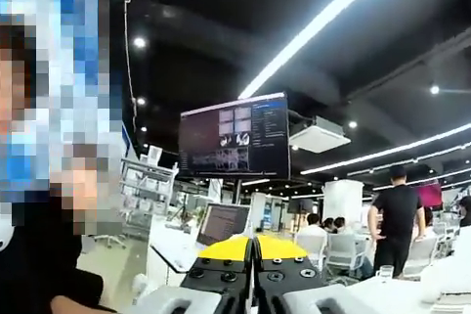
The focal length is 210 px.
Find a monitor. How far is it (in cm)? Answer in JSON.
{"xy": [233, 140], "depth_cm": 90.0}
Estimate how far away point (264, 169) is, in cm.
81.6
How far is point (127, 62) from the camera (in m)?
2.623
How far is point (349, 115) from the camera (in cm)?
327.5
